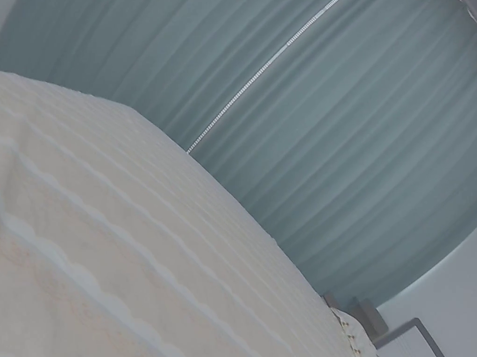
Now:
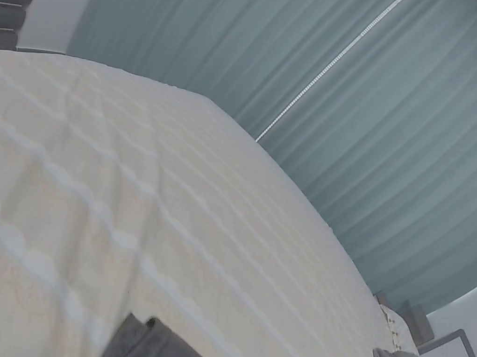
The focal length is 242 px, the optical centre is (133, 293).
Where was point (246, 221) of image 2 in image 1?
[181, 282]
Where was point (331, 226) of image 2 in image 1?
[273, 235]
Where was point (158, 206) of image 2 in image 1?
out of view
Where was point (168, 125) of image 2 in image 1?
[55, 137]
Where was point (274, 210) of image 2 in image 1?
[218, 242]
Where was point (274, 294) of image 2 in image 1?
out of view
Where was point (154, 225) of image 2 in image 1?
out of view
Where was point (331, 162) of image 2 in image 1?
[267, 169]
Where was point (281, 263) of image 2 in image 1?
[239, 339]
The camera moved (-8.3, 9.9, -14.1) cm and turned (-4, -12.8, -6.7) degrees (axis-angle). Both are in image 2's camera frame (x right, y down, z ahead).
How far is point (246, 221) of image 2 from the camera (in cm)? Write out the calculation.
Match in image 1: (181, 282)
Lens distortion: too large to triangulate
Depth by eye ≈ 36.0 cm
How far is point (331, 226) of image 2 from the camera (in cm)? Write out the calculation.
Match in image 1: (273, 235)
Lens distortion: too large to triangulate
Depth by eye ≈ 117.6 cm
